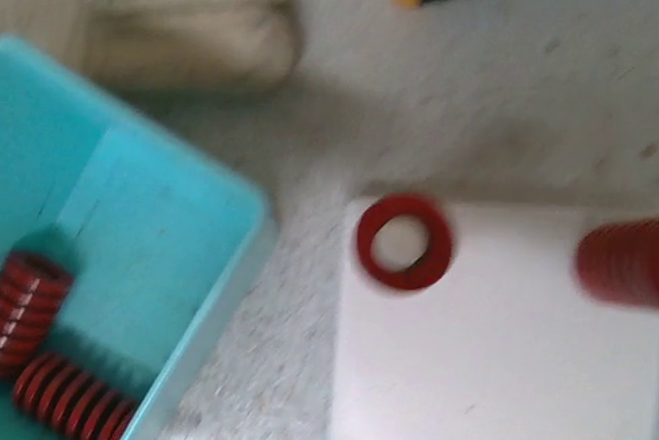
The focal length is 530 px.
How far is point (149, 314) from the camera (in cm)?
23.7
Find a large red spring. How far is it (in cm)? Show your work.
Pixel: (60, 394)
Edge pixels: (56, 430), (90, 374)
Size in pixels = √((90 − 56)² + (430 − 374)²) = 66 px
Physical size ≈ 2.7 cm
Depth = focal length × physical size ÷ size in pixels = 530 × 2.7 ÷ 66 = 21.7 cm
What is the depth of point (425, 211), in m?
0.152
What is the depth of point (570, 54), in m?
0.201
